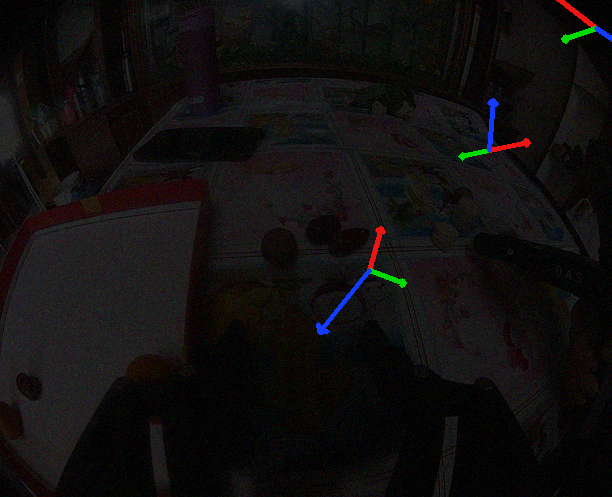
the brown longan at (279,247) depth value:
14.1 centimetres
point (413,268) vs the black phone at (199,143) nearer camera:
point (413,268)
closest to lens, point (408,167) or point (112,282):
point (112,282)
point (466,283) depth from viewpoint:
15.3 centimetres
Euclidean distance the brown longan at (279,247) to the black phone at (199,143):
19.6 centimetres
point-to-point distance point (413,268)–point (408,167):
15.1 centimetres
